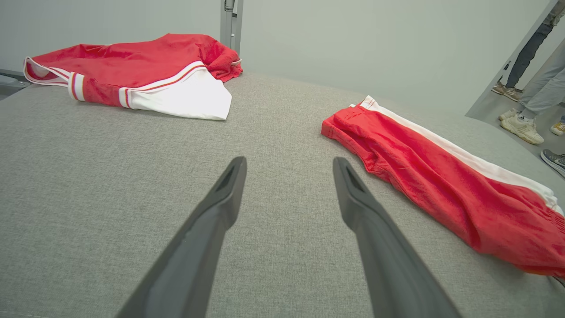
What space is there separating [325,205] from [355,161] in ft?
0.280

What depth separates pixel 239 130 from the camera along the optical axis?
11.26 inches

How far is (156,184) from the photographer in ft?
0.701

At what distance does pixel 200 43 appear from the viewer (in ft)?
1.316

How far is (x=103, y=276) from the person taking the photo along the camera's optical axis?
16.4 cm

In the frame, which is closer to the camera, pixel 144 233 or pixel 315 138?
pixel 144 233

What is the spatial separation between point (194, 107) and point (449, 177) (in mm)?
338

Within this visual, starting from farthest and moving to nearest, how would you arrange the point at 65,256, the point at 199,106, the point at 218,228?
the point at 199,106
the point at 65,256
the point at 218,228

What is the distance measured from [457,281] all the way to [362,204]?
0.232m

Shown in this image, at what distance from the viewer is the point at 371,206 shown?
74 millimetres

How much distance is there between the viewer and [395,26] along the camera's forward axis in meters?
0.663

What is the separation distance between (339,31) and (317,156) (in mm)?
586

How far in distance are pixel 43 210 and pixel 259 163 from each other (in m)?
0.204

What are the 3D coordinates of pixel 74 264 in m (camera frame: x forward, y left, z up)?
(0.165, 0.168, -0.090)

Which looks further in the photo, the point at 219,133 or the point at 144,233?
the point at 219,133

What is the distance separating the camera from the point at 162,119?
0.276m

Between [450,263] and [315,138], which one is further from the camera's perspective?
[315,138]

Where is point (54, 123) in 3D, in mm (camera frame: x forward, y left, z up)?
(245, 274, 36)

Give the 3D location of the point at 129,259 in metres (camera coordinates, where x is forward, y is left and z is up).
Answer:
(0.173, 0.127, -0.088)

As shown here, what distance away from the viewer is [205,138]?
10.42 inches

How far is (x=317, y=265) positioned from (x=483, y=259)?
19.5cm

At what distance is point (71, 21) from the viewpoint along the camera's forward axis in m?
0.662

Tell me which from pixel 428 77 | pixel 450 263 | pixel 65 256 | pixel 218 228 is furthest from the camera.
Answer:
pixel 428 77
